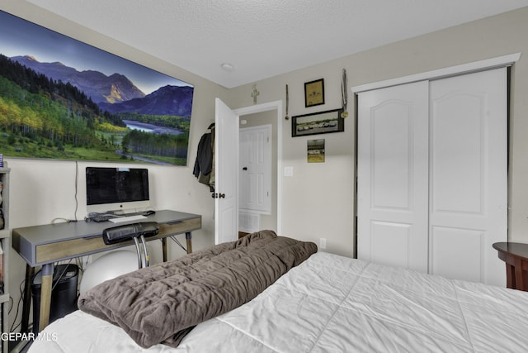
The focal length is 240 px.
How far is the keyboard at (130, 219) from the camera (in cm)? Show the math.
Opposite edges: (109, 221), (146, 216)
Physical span ≈ 31.8 cm
Span in pixels = √((146 − 109)² + (221 − 216)²) = 37 px
Depth = focal length × physical span ÷ span in pixels = 240 × 31.8 ÷ 37 = 206.3 cm
